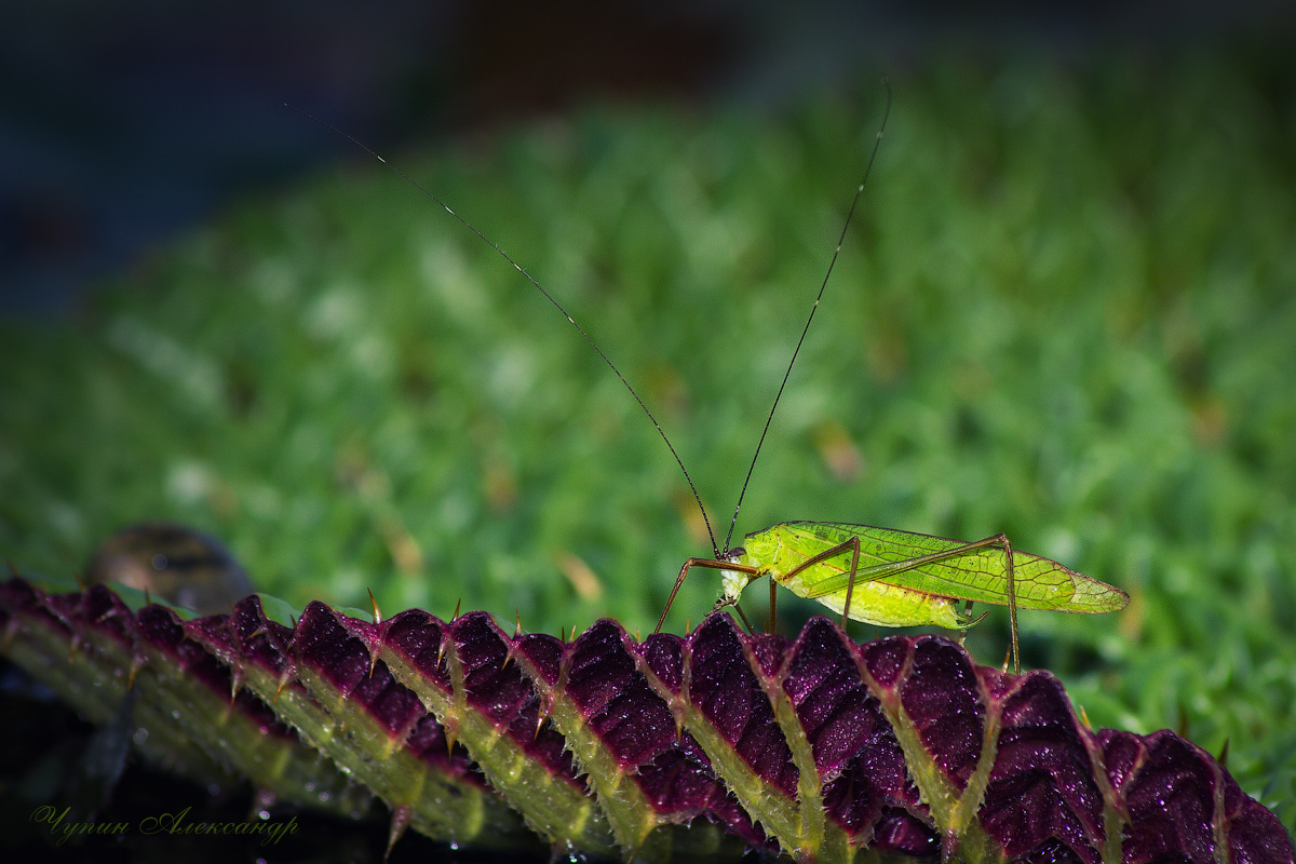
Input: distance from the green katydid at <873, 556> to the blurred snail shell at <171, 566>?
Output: 53 millimeters
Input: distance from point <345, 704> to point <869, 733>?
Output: 29 millimeters
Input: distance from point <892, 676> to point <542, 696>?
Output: 19 millimeters
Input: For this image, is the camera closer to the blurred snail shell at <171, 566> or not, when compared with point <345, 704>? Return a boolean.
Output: false
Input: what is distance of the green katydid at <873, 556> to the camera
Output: 94 millimeters
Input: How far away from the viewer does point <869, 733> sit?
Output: 69 millimeters
